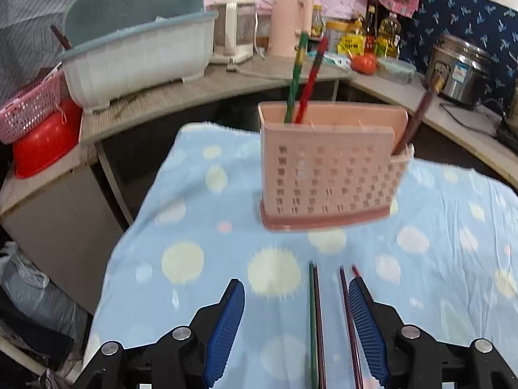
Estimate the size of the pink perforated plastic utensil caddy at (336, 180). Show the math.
Actual size: about 15.8 cm
Edge pixels: (335, 101), (337, 226)
Size in the image = sqrt((337 - 335)^2 + (226 - 101)^2) = 125 px
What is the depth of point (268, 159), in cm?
25.8
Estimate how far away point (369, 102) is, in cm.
85.2
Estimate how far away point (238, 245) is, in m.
0.304
